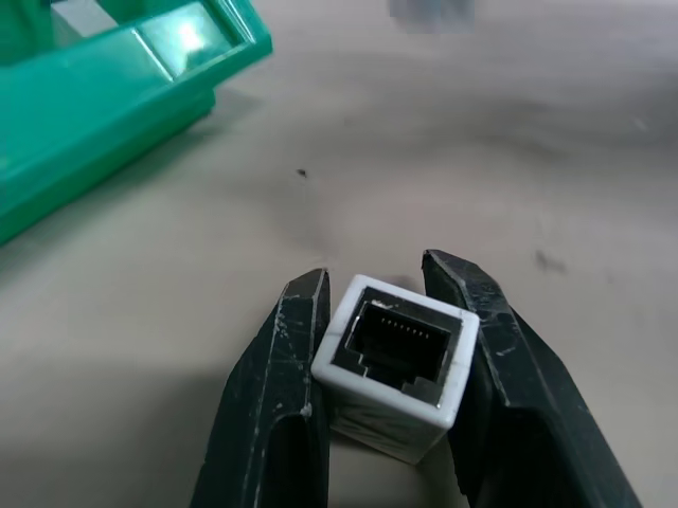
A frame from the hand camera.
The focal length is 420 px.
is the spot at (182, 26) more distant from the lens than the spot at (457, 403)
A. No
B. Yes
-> B
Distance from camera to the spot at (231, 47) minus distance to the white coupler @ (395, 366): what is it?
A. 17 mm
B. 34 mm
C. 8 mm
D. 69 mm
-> D
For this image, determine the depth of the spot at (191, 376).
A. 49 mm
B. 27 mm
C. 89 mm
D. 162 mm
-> C
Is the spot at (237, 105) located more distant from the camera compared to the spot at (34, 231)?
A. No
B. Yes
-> B
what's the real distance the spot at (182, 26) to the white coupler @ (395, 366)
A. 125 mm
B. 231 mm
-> A
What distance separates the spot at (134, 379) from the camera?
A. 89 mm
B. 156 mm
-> A
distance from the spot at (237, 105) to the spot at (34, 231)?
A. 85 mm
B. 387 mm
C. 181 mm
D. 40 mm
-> A
